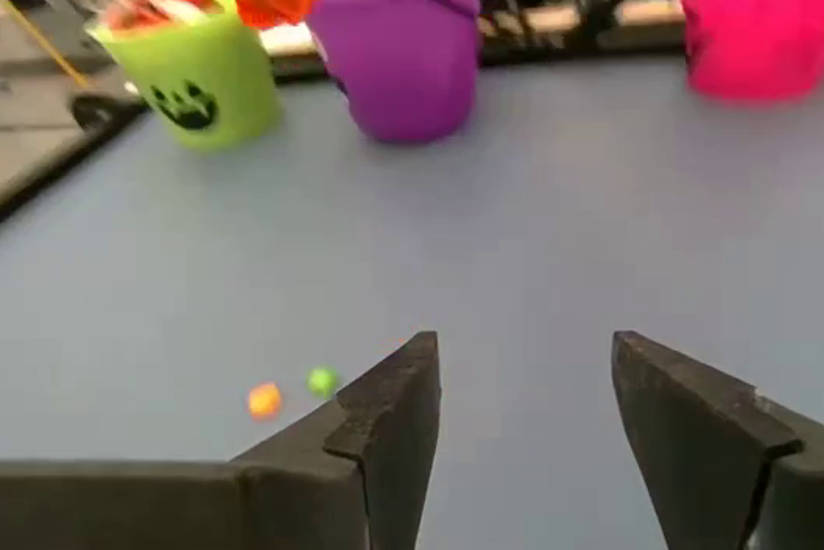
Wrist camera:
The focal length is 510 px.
Please tell me if, in the camera image, the end effector must shift up or down to be aimed at the small candy at (264, 396). Tell me briefly. -> Down, in the camera frame.
Sideways distance, fingertips to the small candy at (264, 396) (cm)? Tell me briefly. -> For the small candy at (264, 396): 12.1 centimetres to the left.
How far should the end effector advance along its axis to be level with the small candy at (264, 396) (cm)? Tell me briefly. -> Approximately 12.6 centimetres.
